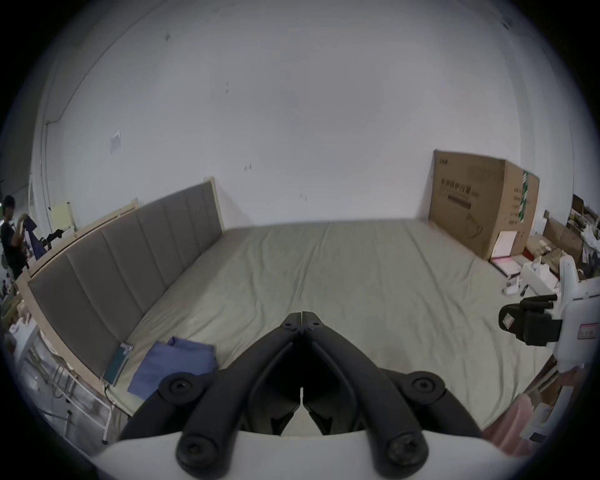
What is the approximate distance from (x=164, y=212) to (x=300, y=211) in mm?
785

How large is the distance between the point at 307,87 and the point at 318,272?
1023mm

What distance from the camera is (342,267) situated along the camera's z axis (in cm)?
66.3

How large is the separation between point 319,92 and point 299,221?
83.6 cm

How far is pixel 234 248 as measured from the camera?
35.26 inches

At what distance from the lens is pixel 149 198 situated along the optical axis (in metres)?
1.121

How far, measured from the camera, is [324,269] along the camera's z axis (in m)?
0.664

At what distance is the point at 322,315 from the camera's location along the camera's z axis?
468 millimetres

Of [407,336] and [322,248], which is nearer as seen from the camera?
[407,336]

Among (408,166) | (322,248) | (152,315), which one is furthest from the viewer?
(408,166)

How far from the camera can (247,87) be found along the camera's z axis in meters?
0.788

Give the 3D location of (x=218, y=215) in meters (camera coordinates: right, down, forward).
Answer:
(-0.550, -0.174, 1.119)

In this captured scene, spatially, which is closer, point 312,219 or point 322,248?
point 322,248

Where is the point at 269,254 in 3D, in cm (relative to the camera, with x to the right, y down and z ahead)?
(-13.8, 6.4, 80.3)

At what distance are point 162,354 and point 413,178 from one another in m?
1.507

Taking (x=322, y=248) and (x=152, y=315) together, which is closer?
(x=152, y=315)

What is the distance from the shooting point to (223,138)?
94.1cm

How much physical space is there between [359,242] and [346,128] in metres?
0.672

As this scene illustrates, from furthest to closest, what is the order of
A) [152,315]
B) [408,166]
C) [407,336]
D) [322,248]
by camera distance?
[408,166] → [322,248] → [152,315] → [407,336]

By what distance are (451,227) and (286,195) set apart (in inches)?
41.93

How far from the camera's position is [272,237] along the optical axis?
3.228 feet

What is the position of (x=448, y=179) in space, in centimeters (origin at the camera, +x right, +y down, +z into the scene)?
(91.7, -37.9, 80.3)

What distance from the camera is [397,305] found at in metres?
0.459
